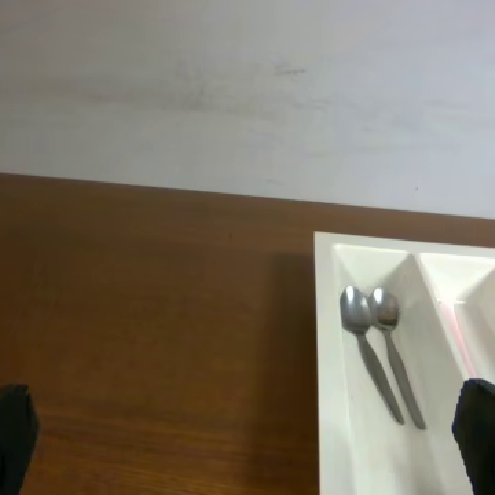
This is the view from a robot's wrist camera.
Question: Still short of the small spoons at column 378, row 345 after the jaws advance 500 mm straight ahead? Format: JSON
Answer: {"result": false}

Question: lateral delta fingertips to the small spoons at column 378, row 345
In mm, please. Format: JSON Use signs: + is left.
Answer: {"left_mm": -107}

